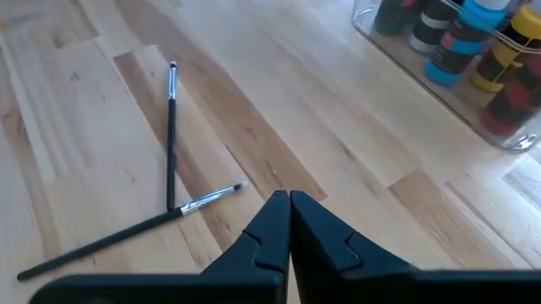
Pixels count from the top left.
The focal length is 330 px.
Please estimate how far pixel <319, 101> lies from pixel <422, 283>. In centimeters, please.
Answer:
Looks like 27.6 centimeters.
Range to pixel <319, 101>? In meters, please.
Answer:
0.303 meters from the camera.
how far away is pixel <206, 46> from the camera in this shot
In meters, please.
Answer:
It's roughly 0.334 meters from the lens.
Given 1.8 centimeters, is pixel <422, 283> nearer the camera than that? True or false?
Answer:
false
